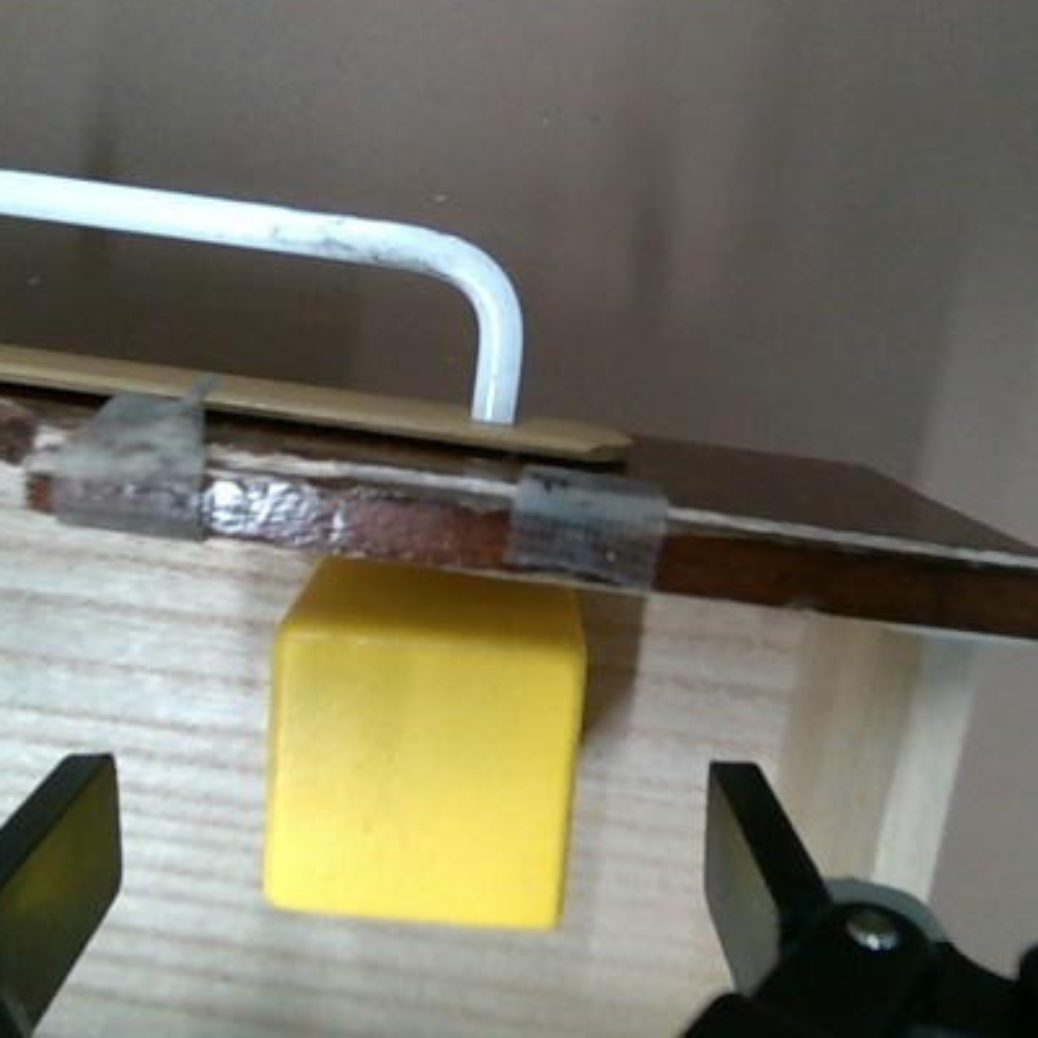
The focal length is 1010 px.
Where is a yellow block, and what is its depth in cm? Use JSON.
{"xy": [425, 741], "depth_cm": 15.6}
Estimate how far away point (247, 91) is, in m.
0.296
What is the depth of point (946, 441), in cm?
31.0
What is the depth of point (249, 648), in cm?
21.0
